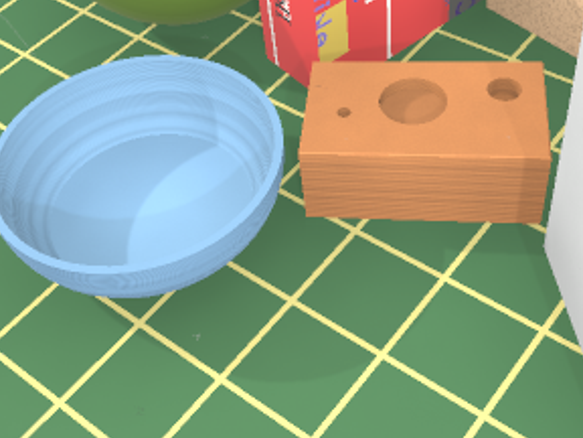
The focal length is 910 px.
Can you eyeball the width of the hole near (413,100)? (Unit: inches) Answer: 0.8 inches.
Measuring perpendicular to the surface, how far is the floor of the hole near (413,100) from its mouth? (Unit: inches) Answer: 0.2 inches.
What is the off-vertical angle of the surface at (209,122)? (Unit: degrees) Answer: 36°.
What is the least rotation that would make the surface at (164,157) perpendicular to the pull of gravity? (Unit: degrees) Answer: 0°.
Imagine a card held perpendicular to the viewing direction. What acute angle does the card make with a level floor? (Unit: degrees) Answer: 41°.
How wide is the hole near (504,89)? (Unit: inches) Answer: 0.4 inches.
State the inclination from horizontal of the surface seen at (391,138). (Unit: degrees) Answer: 0°.
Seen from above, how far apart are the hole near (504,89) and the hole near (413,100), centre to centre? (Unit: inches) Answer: 1.1 inches.
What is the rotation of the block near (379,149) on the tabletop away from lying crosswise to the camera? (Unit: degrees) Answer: 7°.
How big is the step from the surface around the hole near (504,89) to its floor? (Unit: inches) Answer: 0.3 inches.
